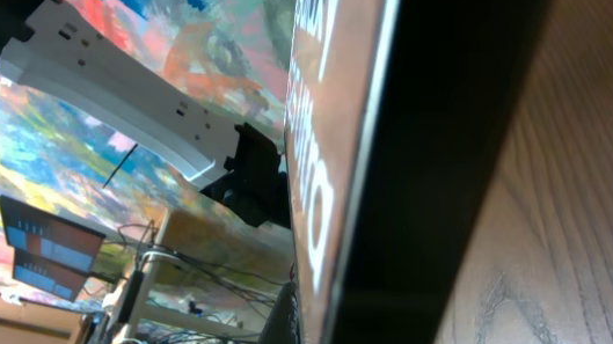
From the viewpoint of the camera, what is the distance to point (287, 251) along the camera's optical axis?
179.8 centimetres

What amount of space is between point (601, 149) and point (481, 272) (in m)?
0.113

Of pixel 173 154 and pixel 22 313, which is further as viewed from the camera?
pixel 22 313

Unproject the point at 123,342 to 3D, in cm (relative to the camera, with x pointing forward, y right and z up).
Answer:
(123.5, -60.8, -56.6)

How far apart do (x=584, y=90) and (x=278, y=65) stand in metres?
0.825

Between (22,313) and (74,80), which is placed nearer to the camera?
(74,80)

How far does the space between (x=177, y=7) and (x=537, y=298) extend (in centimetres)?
93.6

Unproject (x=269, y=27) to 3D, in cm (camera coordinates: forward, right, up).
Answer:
(92.4, -9.1, 35.6)

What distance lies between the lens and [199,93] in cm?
110.0

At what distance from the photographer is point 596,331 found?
0.204 meters

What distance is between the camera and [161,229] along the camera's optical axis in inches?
60.24

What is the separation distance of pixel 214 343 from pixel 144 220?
4.510ft

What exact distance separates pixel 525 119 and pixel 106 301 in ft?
6.243

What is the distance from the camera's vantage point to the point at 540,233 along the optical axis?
251 mm

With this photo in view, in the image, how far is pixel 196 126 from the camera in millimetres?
354

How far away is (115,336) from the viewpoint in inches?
51.13

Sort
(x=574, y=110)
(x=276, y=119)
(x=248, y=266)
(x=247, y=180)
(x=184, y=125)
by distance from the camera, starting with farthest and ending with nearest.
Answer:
(x=248, y=266) → (x=276, y=119) → (x=247, y=180) → (x=184, y=125) → (x=574, y=110)

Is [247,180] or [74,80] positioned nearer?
[74,80]

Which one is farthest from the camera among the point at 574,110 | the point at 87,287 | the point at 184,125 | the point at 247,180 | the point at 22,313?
the point at 22,313

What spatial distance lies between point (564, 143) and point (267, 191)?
0.266 meters

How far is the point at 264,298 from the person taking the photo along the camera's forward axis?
6.923 feet

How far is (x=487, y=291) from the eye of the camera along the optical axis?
26.7 cm

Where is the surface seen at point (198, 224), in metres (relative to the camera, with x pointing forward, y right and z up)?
(1.694, -0.486, -0.235)
